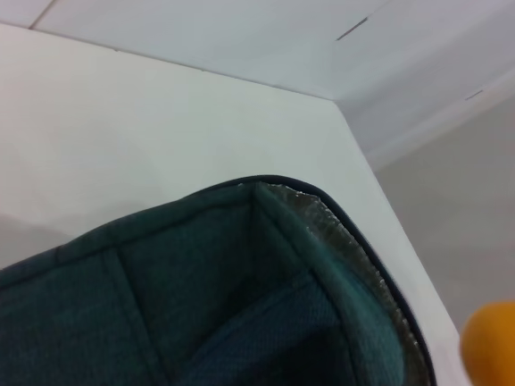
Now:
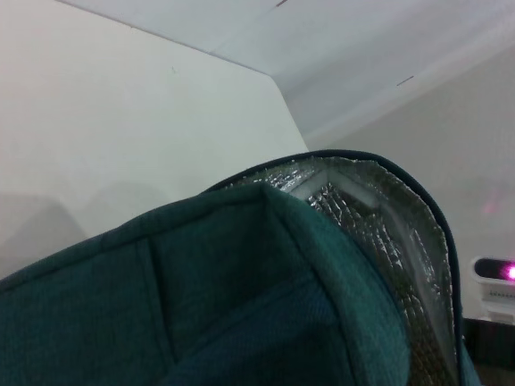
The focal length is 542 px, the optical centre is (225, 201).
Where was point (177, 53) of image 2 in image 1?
[243, 88]
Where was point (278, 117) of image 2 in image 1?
[341, 140]
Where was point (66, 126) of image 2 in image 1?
[149, 166]
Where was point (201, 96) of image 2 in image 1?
[266, 127]
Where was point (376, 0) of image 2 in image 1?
[436, 25]
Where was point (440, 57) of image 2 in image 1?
[508, 71]
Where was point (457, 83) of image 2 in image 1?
out of view
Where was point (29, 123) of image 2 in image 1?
[119, 166]
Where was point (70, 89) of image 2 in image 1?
[151, 132]
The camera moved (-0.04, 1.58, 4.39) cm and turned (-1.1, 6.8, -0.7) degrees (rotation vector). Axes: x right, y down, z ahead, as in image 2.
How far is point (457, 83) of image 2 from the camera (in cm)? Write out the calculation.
In image 1: out of view, so can't triangulate
Depth by eye ≈ 141.3 cm
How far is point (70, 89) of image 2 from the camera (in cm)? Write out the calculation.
In image 1: (151, 132)
Lens distortion: small
Corrected for the turn = (151, 132) rotated by (1.1, -6.8, 0.7) degrees = (85, 118)
Parallax in y = 118 - 89 = 29 px
Pixels from centre = 118 - 201 = -83 px
Depth = (focal length * move down - pixels from centre * move ahead) / parallax = (542 * 1.58 - (-83) * 4.39) / 29 = (856.36 - (-364.37)) / 29 = 1220.73 / 29 = 42.1 cm
